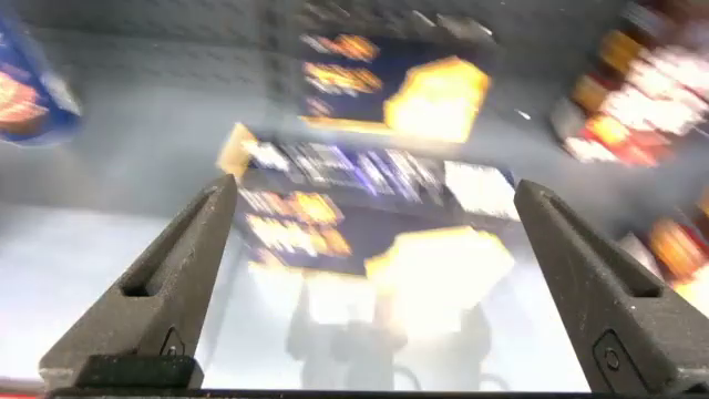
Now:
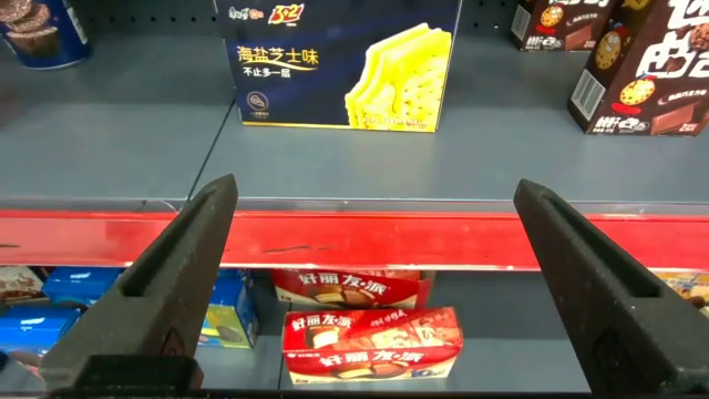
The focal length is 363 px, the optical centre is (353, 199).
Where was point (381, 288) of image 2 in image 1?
hidden
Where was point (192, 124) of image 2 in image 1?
hidden
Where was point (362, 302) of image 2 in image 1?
hidden
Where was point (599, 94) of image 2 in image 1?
hidden
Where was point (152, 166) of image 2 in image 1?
hidden
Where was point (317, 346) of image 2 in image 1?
out of view
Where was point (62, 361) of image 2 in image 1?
on the gripper
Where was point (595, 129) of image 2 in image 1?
hidden
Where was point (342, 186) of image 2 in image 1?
[359, 379]
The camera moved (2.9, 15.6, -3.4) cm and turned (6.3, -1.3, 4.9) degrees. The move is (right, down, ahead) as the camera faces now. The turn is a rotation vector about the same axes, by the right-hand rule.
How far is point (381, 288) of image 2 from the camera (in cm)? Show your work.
Same point in image 1: hidden, so can't triangulate
Estimated depth ≈ 56.1 cm
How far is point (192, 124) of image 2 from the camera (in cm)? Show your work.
Same point in image 1: hidden, so can't triangulate
Estimated depth ≈ 31.3 cm
